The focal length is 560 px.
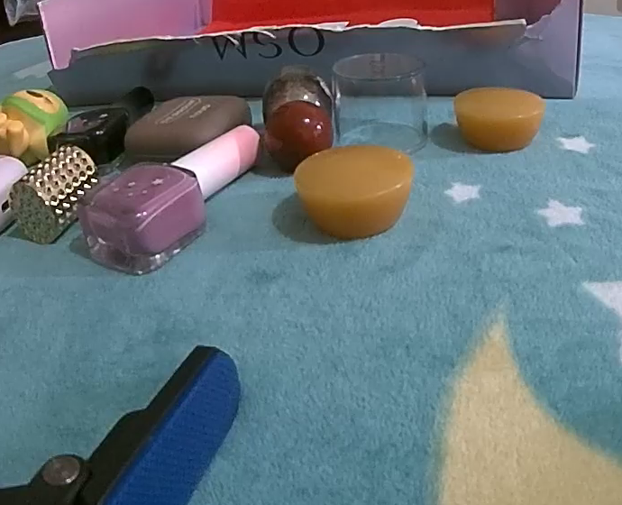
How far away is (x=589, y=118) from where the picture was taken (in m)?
0.224

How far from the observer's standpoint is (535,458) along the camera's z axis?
94mm

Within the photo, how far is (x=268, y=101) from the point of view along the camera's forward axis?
22.4 centimetres

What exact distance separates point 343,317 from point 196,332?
0.126 ft

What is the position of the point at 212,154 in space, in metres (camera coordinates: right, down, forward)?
(-0.037, -0.034, 0.198)

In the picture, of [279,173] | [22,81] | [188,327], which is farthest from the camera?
[22,81]

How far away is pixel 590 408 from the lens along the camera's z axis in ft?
0.330

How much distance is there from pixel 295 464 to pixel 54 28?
1.045ft

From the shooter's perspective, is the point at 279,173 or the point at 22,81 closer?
the point at 279,173

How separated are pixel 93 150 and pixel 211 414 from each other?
162mm

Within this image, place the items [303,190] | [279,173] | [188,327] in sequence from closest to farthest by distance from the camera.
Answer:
[188,327]
[303,190]
[279,173]

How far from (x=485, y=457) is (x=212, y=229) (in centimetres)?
11.7

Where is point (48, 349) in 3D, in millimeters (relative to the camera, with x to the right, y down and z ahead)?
(-75, 28, 142)

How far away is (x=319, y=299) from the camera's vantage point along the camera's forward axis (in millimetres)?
146

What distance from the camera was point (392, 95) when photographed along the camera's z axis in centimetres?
20.0

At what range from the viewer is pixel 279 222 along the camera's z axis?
18.1 cm

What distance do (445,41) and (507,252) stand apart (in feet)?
0.436

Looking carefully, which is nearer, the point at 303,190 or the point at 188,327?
the point at 188,327

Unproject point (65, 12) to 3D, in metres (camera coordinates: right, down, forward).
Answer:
(-0.173, -0.148, 0.317)

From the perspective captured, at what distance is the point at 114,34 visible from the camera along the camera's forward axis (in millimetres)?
373

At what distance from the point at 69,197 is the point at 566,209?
0.174 meters

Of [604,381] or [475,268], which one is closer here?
[604,381]

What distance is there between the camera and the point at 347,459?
10.4 cm
